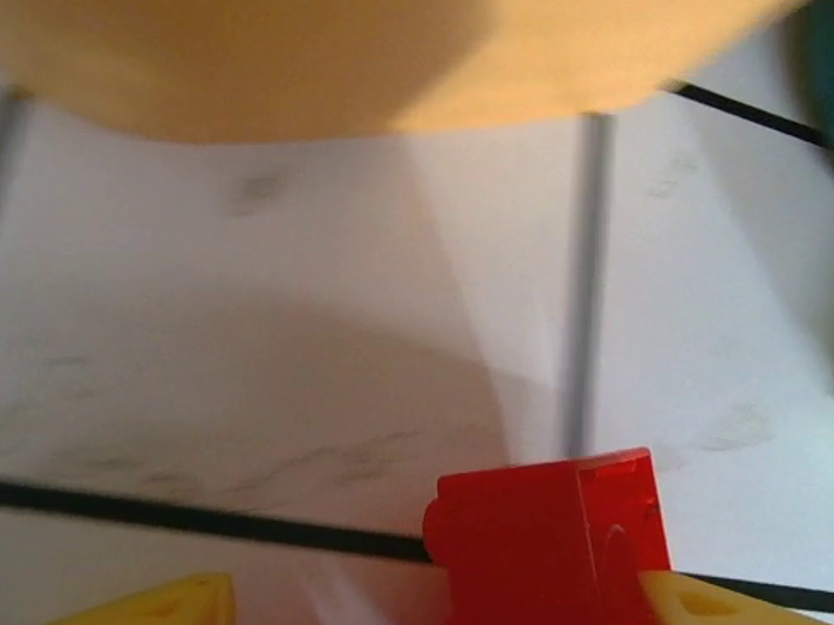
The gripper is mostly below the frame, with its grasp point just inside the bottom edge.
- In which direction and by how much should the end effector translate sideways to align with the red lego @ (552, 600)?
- Just about 1.8 cm right.
